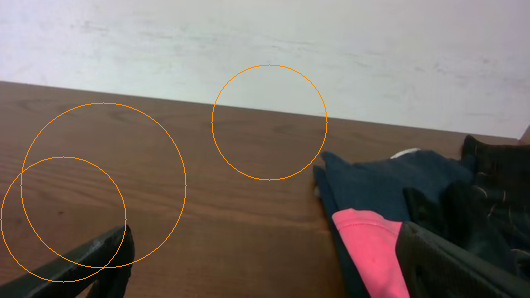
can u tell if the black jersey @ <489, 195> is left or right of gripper right
